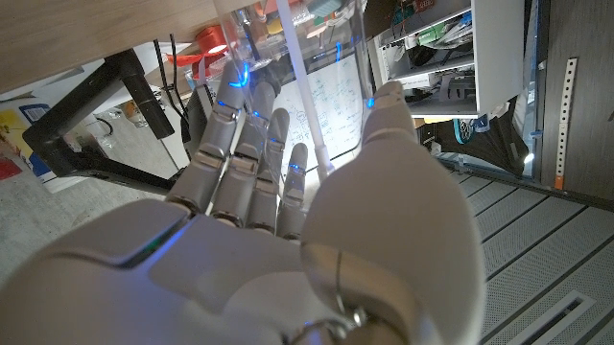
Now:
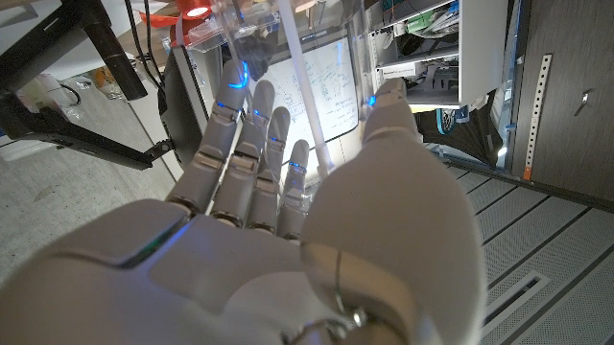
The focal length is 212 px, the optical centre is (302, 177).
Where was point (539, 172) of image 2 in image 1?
[573, 181]
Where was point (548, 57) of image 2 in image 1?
[573, 61]
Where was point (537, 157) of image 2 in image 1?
[569, 165]
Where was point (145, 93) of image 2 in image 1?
[172, 130]
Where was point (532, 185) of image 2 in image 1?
[566, 195]
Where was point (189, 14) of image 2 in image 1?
[210, 52]
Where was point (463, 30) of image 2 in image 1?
[477, 35]
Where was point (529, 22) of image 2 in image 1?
[548, 27]
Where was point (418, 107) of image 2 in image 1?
[434, 118]
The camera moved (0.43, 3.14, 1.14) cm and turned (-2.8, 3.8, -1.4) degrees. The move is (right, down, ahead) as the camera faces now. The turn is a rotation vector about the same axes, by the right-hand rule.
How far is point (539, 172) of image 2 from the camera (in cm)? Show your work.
Same point in image 1: (573, 181)
Lens distortion: small
Corrected for the turn = (573, 181) rotated by (2.8, -3.8, 1.4) degrees = (539, 177)
Shift in y = 177 − 172 = 5 px, too small to triangulate
Depth by eye ≈ 166.7 cm
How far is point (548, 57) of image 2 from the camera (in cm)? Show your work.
Same point in image 1: (573, 61)
Lens distortion: small, but non-square pixels can throw off triangulation
Depth by eye ≈ 136.8 cm
